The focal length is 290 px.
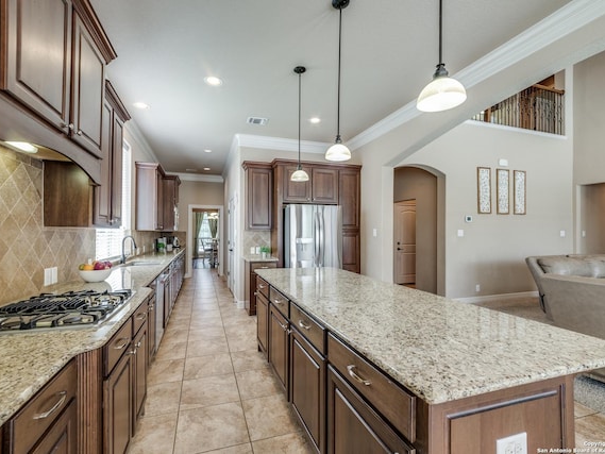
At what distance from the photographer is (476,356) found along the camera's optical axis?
989mm

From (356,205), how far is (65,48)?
4451 mm

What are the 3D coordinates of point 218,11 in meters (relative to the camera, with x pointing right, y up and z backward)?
(-0.63, 1.61, -2.11)

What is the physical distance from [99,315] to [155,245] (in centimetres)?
563

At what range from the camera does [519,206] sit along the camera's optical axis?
5.88 meters

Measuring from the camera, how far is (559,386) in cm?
100

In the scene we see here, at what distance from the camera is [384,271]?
479 centimetres

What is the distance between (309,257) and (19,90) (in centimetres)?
396

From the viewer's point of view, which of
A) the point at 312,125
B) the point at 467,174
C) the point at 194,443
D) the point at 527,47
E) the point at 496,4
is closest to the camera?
the point at 194,443

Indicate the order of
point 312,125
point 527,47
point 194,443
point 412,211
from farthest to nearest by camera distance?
point 412,211
point 312,125
point 527,47
point 194,443

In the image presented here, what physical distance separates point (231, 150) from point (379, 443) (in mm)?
5513

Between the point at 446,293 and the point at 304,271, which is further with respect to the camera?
the point at 446,293

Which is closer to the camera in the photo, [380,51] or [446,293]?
[380,51]

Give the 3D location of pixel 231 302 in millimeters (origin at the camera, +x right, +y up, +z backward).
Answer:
(-1338, -1400, -5273)

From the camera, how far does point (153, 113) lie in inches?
154

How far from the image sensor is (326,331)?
141 cm

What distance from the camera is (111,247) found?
3602 millimetres

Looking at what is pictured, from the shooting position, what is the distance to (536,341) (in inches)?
44.3

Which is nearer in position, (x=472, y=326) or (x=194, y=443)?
(x=472, y=326)

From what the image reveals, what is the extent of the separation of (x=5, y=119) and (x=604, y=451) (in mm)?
3407

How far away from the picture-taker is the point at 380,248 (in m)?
4.82

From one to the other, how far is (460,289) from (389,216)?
2.03 meters

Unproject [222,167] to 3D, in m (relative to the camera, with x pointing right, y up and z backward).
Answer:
(-2.08, 1.54, -7.33)
